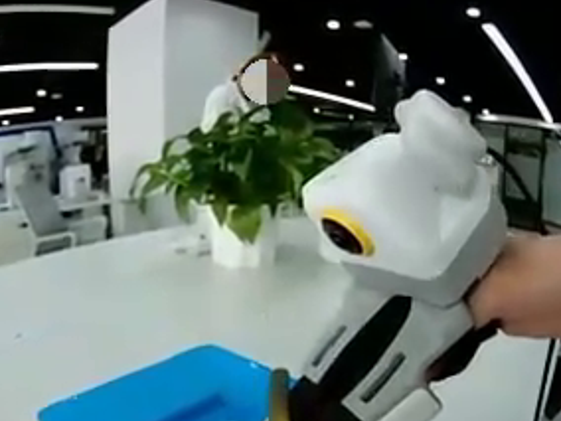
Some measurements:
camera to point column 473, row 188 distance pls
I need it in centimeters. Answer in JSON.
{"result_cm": 16.5}
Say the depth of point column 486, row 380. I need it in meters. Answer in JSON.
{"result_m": 0.381}
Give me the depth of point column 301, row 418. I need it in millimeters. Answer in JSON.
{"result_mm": 181}
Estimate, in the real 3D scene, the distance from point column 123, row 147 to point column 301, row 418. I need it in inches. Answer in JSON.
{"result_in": 128.9}
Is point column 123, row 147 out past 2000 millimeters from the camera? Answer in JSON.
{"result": true}
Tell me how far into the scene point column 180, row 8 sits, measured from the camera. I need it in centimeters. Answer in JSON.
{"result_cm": 279.2}
